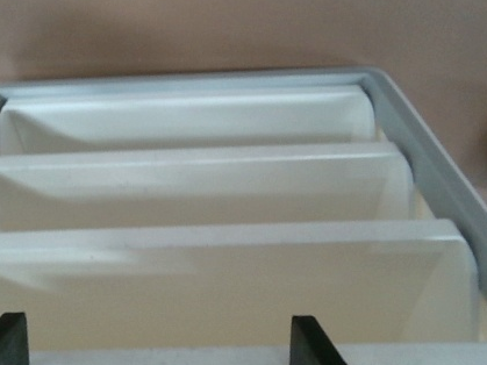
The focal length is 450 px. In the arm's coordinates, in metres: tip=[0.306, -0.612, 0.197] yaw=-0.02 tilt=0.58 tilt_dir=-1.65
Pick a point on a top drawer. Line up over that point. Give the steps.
Top drawer: pixel (197, 364)
Going straight down, the gripper lands at: (160, 339)
Gap right in the picture ≈ 0.013 m
Gap up in the picture ≈ -0.002 m
Picture right, in the arm's axes = (cos(yaw), sin(yaw)) = (cos(-0.02), sin(-0.02)) = (1.000, -0.020)
Picture up, in the arm's axes = (-sin(yaw), cos(yaw)) = (0.020, 1.000)
Move = gap right × picture right + gap up × picture up = 0.013 × (1.000, -0.020) + (-0.002) × (0.020, 1.000) = (0.013, -0.002) m
Target = tip + move = (0.306, -0.612) + (0.013, -0.002) = (0.319, -0.614) m
Distance to move = √(0.013² + (-0.002)²) = 0.013 m
Lined up already (within 0.02 m)? 0.013 < 0.02, so yes
